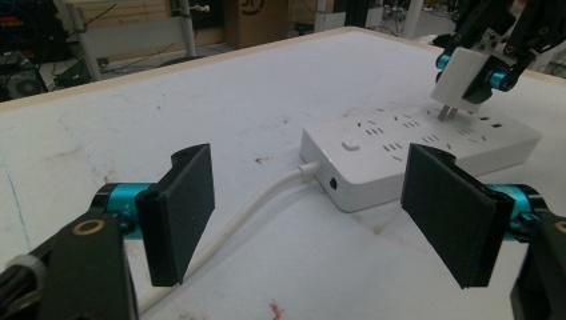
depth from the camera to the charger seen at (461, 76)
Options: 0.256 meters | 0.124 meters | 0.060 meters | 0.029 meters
0.256 meters
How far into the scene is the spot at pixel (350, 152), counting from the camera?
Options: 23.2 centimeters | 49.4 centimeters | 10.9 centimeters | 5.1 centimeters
23.2 centimeters
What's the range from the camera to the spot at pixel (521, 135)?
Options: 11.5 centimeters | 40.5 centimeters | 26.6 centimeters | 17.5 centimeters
26.6 centimeters
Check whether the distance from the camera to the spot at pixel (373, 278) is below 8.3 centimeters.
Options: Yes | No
No
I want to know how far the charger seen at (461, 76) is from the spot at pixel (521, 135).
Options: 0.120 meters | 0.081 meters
0.081 meters
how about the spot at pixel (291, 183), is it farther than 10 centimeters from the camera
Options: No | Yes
Yes
